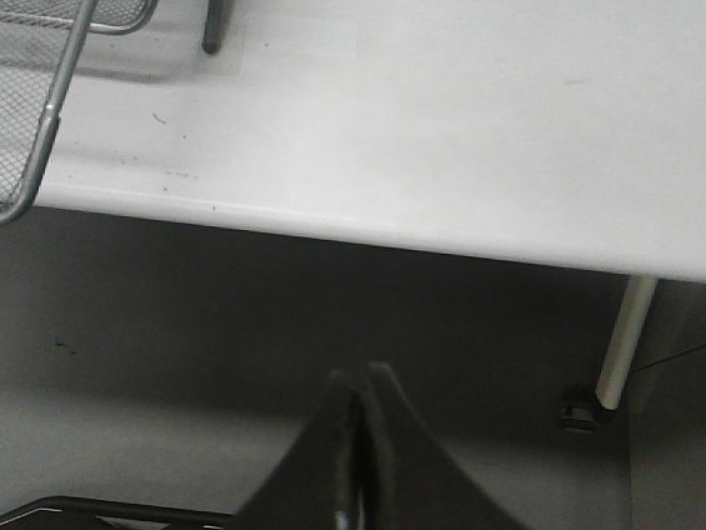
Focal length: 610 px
<question>Say the depth of the spot at pixel (531, 250).</question>
<answer>approx. 37.5cm</answer>
<question>Say the depth of the spot at pixel (85, 474).</question>
<answer>approx. 102.8cm</answer>
<question>Say the depth of the spot at pixel (209, 256).</question>
<answer>approx. 113.2cm</answer>
<question>Say the depth of the spot at pixel (565, 31).</question>
<answer>approx. 42.5cm</answer>
<question>Say the depth of the spot at pixel (276, 275).</question>
<answer>approx. 112.8cm</answer>
<question>Say the depth of the spot at pixel (318, 381).</question>
<answer>approx. 108.3cm</answer>
